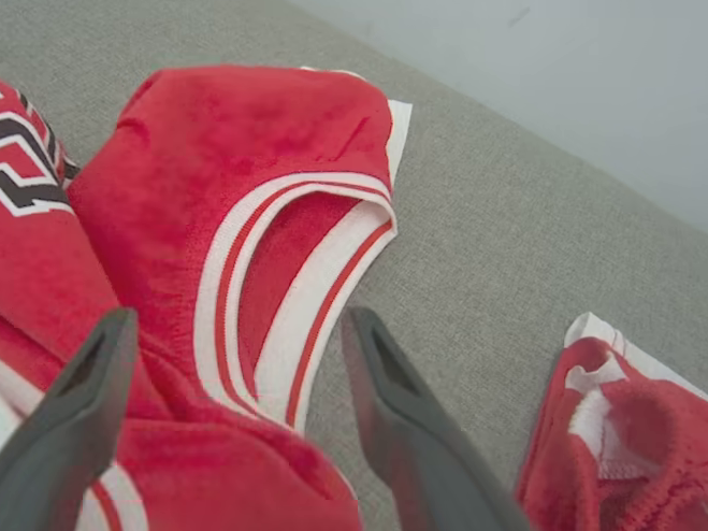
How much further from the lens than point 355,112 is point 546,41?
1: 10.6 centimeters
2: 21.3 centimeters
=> 2: 21.3 centimeters
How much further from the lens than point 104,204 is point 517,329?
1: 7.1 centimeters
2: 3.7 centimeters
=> 1: 7.1 centimeters
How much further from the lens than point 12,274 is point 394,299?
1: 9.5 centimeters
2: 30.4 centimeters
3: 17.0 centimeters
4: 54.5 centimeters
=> 1: 9.5 centimeters
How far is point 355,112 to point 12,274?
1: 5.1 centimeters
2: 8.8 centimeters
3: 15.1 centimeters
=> 3: 15.1 centimeters
